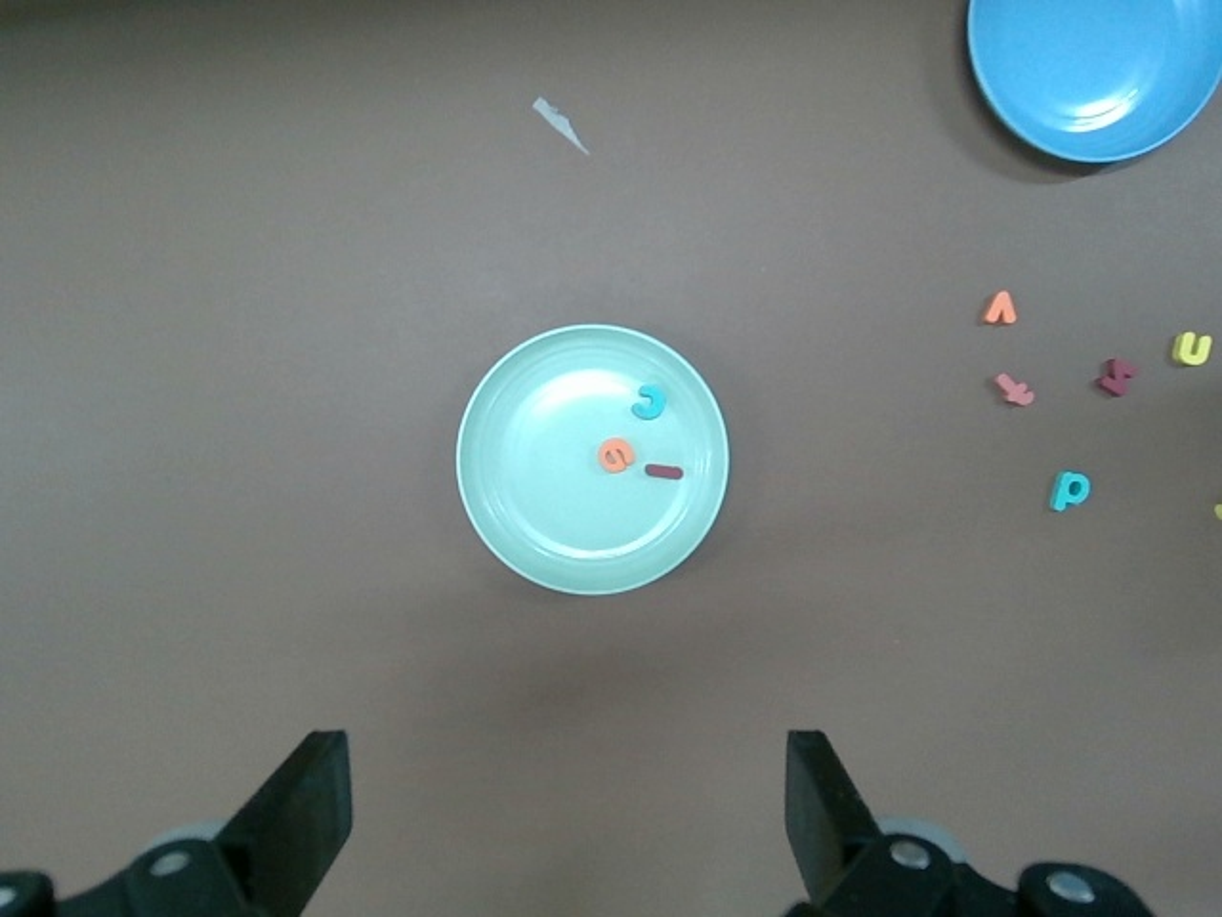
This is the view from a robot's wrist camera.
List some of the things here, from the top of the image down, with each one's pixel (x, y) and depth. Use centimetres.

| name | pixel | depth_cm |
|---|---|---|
| blue bowl | [1096, 81] | 55.5 |
| mint green plate | [592, 459] | 55.6 |

